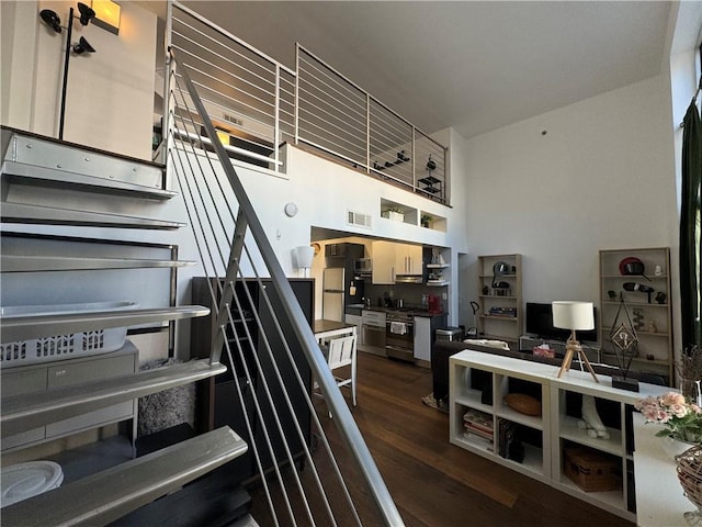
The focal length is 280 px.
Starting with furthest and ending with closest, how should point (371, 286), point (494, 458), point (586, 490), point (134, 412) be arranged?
point (371, 286), point (494, 458), point (586, 490), point (134, 412)

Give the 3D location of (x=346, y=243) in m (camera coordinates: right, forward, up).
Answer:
(-0.12, 6.65, 0.48)

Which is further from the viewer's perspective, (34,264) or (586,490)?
(586,490)

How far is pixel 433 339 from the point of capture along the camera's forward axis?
4.66 metres

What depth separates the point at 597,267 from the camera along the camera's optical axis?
431 cm

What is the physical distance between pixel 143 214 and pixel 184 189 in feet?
1.21

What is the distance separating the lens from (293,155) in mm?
2859

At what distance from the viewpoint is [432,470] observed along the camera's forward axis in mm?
2172

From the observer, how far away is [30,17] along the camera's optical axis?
6.60 ft

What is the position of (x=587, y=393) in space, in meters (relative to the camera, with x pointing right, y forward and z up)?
(1.62, 1.94, -0.89)

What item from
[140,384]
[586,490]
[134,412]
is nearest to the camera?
[140,384]

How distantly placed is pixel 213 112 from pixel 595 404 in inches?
221

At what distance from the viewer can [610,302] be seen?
13.4 feet

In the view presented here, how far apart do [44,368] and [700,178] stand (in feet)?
15.7

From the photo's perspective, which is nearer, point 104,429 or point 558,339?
point 104,429

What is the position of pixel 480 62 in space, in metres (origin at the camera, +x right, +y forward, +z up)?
(1.72, 3.76, 2.67)

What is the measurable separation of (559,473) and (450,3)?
4326 mm

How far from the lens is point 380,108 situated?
15.5 ft

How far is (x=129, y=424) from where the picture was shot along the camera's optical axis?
5.72ft

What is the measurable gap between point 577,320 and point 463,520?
1.56 metres

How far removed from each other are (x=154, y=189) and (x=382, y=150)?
5550 millimetres

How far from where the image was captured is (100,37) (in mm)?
2283

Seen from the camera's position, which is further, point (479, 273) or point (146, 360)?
point (479, 273)
